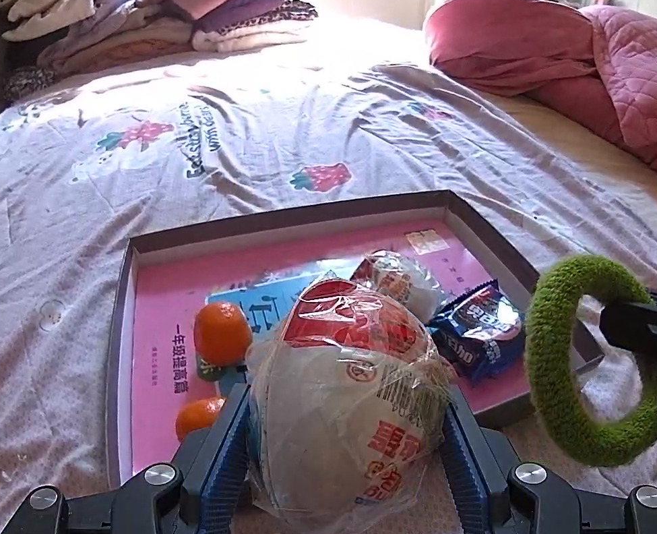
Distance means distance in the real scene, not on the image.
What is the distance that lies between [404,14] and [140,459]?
3.142 metres

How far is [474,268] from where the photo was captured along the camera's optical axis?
340mm

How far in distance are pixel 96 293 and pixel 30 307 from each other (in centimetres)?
6.5

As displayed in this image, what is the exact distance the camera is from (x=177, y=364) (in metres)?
0.260

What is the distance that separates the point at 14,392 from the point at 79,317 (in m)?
0.084

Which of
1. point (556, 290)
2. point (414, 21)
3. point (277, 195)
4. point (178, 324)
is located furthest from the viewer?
point (414, 21)

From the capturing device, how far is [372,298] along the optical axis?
109 mm

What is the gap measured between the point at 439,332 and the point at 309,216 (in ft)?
0.520

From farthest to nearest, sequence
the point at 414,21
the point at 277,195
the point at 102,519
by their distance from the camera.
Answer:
the point at 414,21
the point at 277,195
the point at 102,519

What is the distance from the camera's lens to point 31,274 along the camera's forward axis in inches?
12.58

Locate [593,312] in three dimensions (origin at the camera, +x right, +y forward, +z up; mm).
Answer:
(221, 297, -36)

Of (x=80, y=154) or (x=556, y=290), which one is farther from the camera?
(x=80, y=154)

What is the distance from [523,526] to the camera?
2.46 inches

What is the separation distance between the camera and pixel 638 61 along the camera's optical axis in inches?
23.08

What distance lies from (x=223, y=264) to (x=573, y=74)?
31.21 inches

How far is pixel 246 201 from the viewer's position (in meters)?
0.424

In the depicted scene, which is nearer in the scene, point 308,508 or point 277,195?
point 308,508

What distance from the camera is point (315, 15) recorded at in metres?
1.147

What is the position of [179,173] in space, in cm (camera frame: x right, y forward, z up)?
(-17.5, 46.0, 11.0)

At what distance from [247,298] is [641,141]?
67.2 cm

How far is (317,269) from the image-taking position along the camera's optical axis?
0.338m

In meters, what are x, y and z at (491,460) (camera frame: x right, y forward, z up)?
(0.035, 0.079, -0.042)

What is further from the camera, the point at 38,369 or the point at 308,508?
the point at 38,369
